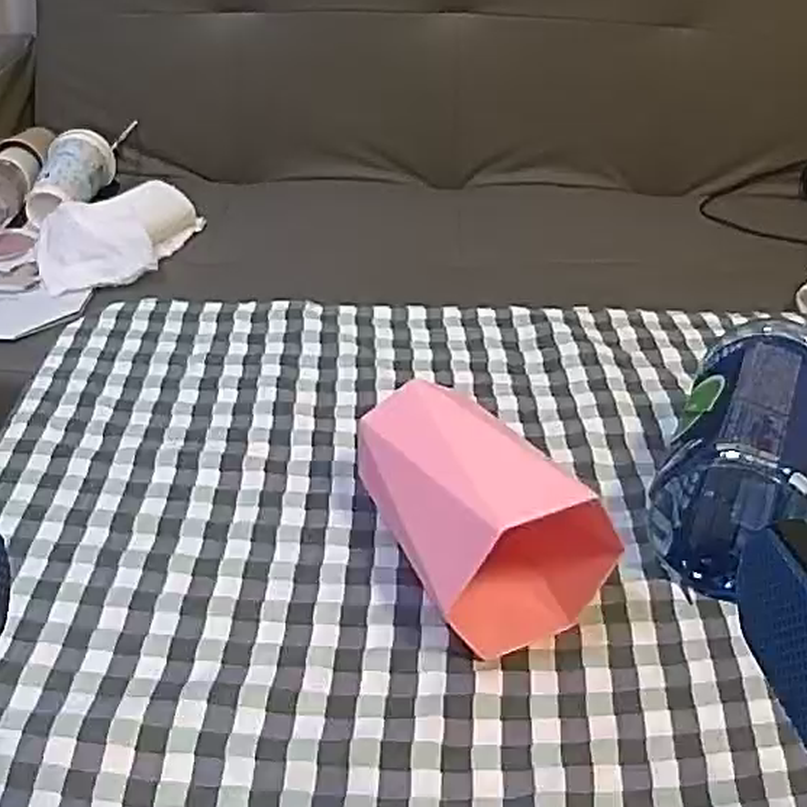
**To spot the blue printed cup at <754, 461> near the beginning of an edge-to-edge sweep of the photo, should the sweep begin at the left or right edge?**
right

**Counting the pink faceted cup at <488, 536> and the blue printed cup at <754, 461>, how many lie further right in the image than the blue printed cup at <754, 461>: none or one?**
none

